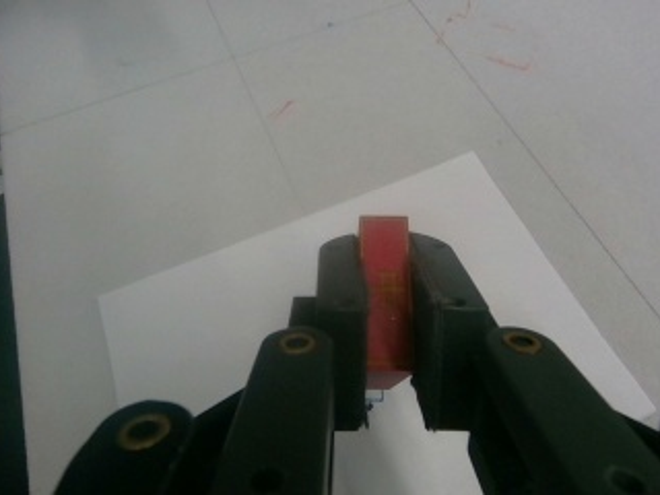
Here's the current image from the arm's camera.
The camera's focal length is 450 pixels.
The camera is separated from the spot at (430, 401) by 7.8 cm.
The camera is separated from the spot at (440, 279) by 8.5 cm.
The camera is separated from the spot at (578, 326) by 14.2 cm.
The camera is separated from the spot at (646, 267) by 15.0 cm.
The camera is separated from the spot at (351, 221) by 16.5 cm.
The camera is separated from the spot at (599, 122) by 17.9 cm.
